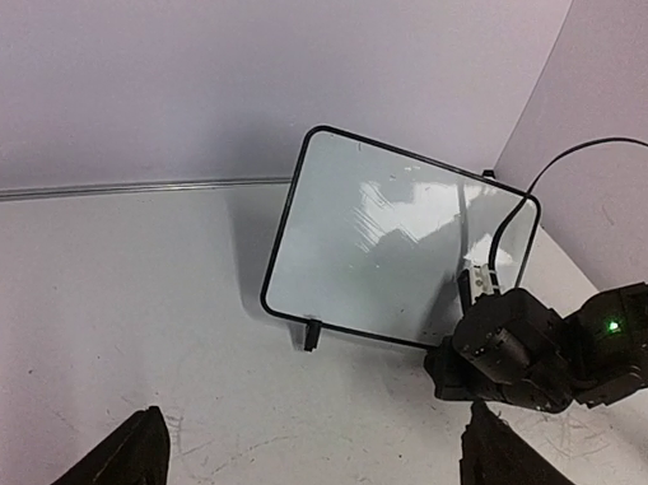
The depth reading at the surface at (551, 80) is 0.804 meters.
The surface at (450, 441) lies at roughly 0.436 meters from the camera.
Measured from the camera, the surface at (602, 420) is 0.493 meters away.
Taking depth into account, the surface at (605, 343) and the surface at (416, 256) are 0.236 meters apart.
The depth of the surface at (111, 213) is 0.561 meters.
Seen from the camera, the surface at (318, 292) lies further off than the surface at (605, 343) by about 0.205 meters.
